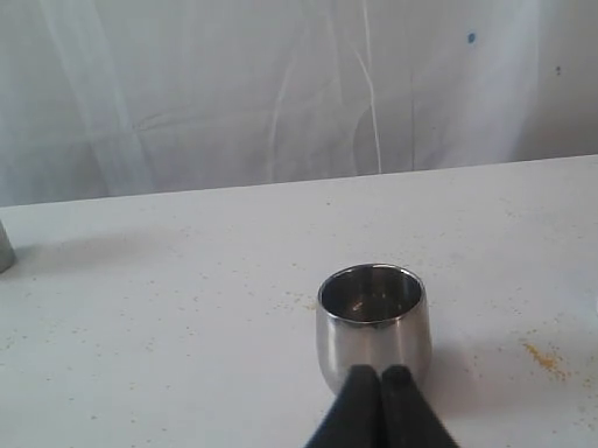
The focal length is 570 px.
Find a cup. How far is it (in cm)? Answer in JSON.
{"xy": [371, 306], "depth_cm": 38.6}
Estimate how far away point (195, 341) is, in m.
0.445
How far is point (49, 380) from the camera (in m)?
0.412
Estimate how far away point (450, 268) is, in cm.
51.6
